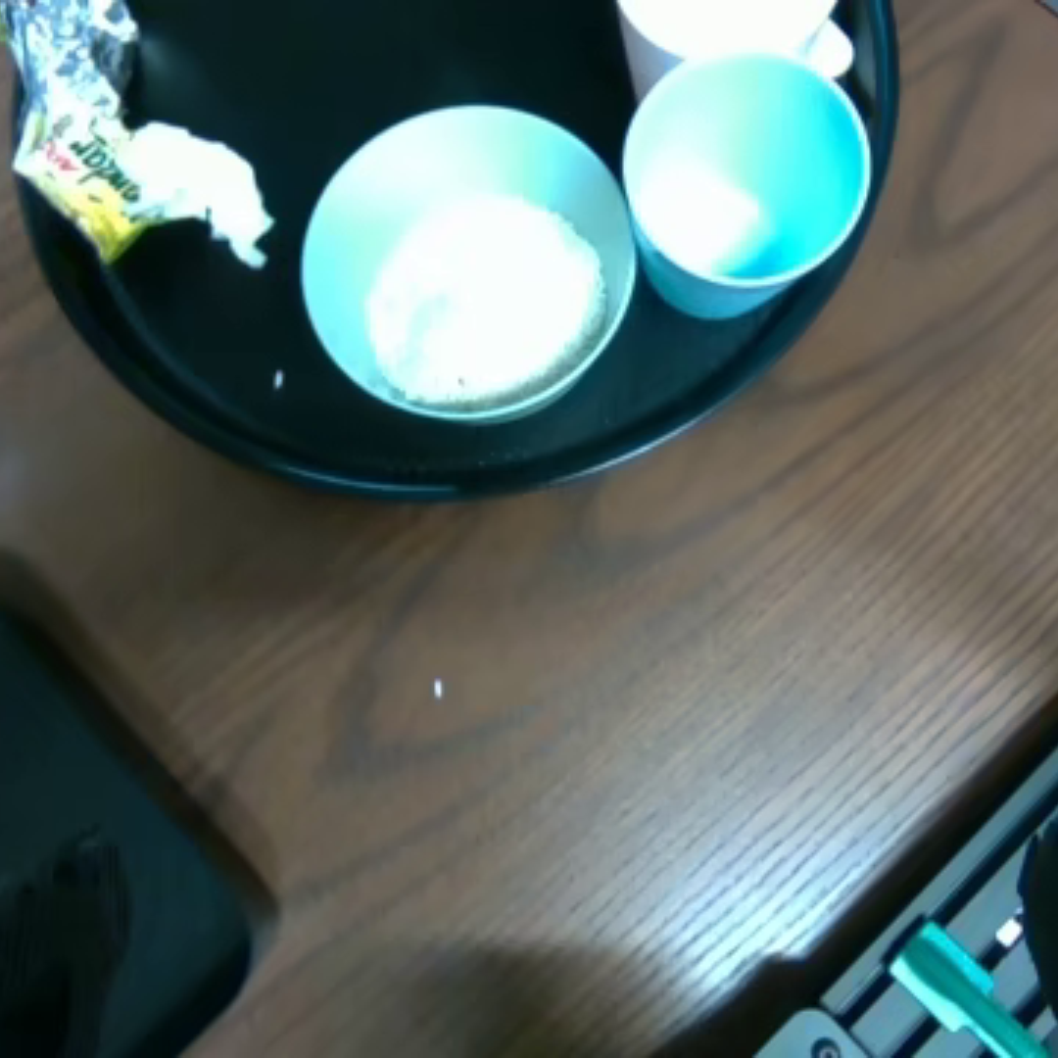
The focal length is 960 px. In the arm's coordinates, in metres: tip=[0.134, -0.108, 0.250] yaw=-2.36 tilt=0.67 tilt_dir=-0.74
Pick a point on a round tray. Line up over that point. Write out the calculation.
Round tray: at (286, 77)
Where the gripper would land: (596, 771)
Offset right in the picture ≈ -0.135 m
Offset up in the picture ≈ 0.287 m
Picture right, in the arm's axes = (cos(yaw), sin(yaw)) = (cos(-2.36), sin(-2.36)) = (-0.710, -0.704)
Picture up, in the arm's axes = (-sin(yaw), cos(yaw)) = (0.704, -0.710)
Move = offset right × picture right + offset up × picture up = -0.135 × (-0.710, -0.704) + 0.287 × (0.704, -0.710) = (0.298, -0.109) m
Target = tip + move = (0.134, -0.108) + (0.298, -0.109) = (0.432, -0.217) m
Distance to move = √(0.298² + (-0.109)²) = 0.317 m
Lined up to begin with (within 0.02 m)? 0.317 ≥ 0.02, so no
